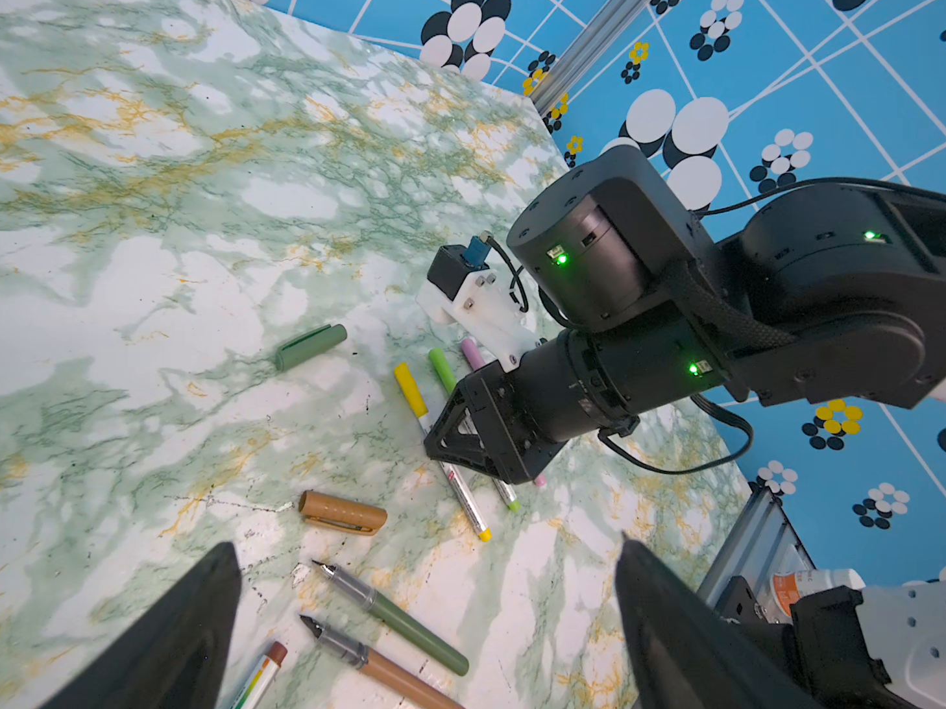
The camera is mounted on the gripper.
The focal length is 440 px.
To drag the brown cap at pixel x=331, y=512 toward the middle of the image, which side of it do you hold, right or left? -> Right.
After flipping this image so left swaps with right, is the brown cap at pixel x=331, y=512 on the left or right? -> Right.
